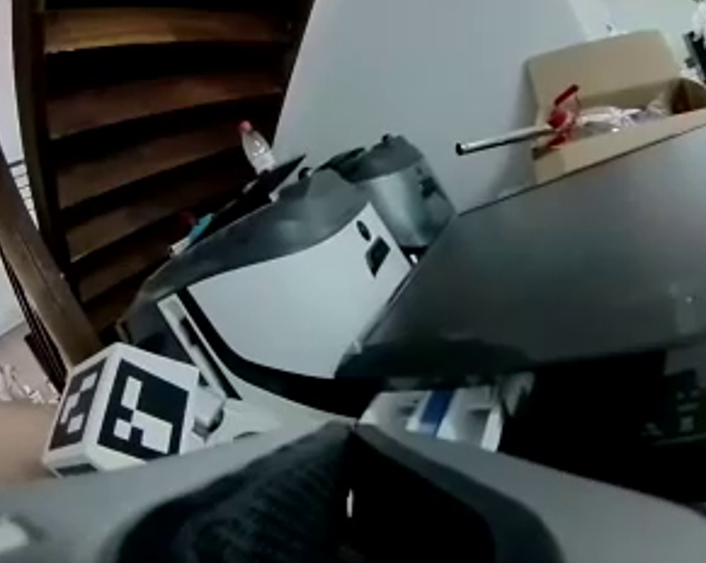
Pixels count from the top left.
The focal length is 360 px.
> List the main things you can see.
Wooden stairs, plastic bottle, cardboard box, white and black appliance, marker cube, dark flat surface, gripper
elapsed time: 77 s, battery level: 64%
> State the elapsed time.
77 s
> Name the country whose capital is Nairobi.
Kenya
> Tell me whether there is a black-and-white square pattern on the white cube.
Yes, the white cube has black-and-white square patterns on it.
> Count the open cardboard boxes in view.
There is one open cardboard box.
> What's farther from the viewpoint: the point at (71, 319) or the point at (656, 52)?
The point at (71, 319).
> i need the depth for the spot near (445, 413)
Approx. 14.1 inches.
